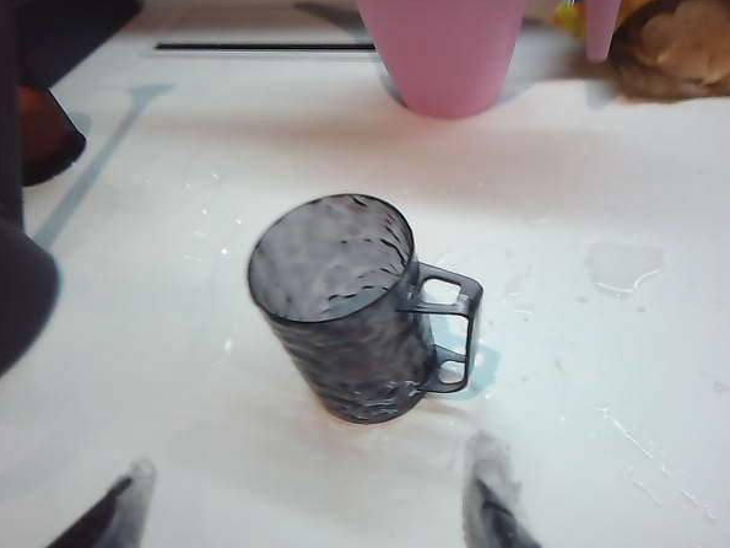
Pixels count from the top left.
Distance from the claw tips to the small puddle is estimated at 28.2 cm.
